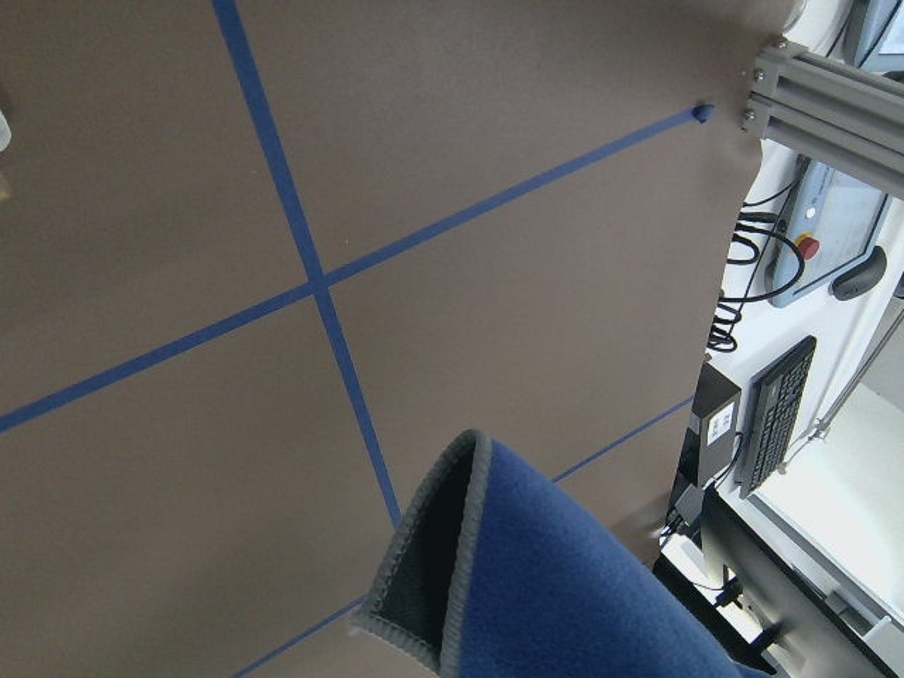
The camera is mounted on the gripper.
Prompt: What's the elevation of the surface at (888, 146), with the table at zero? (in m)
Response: 0.120

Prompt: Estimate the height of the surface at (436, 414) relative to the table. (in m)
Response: 0.000

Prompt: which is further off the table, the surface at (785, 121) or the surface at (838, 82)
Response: surface at (838, 82)

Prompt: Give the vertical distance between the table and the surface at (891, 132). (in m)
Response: 0.119

